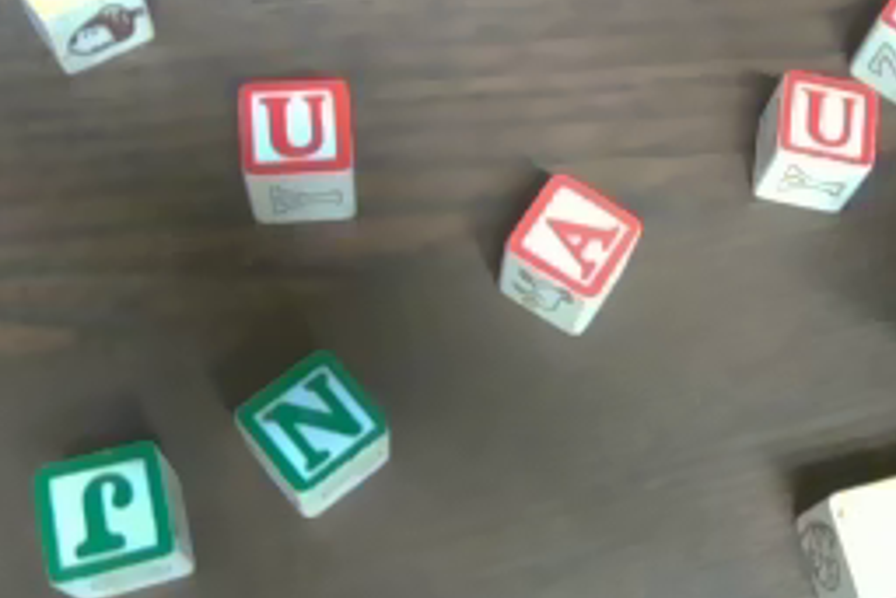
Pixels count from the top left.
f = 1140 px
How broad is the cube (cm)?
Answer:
To fit around the cube, the fingers should spread 3.1cm.
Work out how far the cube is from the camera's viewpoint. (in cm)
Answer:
Along the camera's viewing axis, the cube is 31.5cm out.
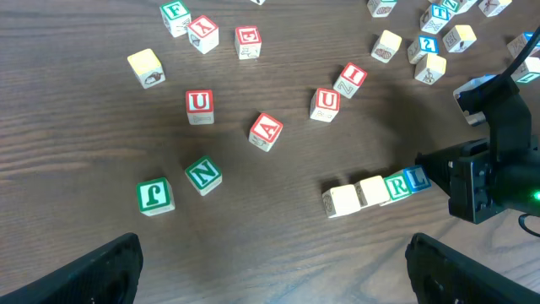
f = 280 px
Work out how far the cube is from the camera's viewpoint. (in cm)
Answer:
Along the camera's viewing axis, the cube is 31.5cm out.
